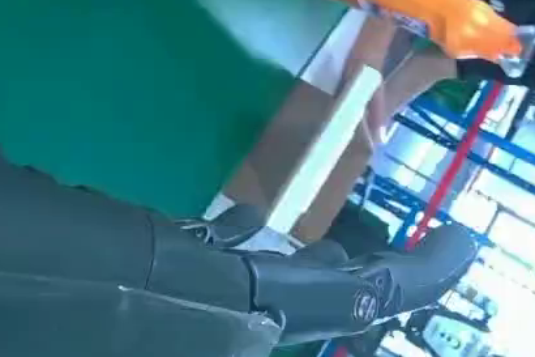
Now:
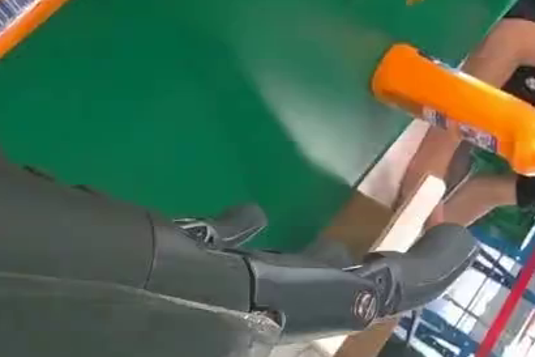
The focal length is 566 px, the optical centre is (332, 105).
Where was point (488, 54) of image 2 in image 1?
out of view
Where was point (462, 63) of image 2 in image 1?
out of view
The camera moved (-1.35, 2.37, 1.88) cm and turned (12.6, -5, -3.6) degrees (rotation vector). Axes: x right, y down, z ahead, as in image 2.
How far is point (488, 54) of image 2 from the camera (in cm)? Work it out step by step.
Match in image 1: out of view, so can't triangulate
Depth by eye: about 97.5 cm
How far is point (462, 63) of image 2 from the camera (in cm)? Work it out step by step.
Match in image 1: out of view, so can't triangulate
Depth by eye: about 97.1 cm
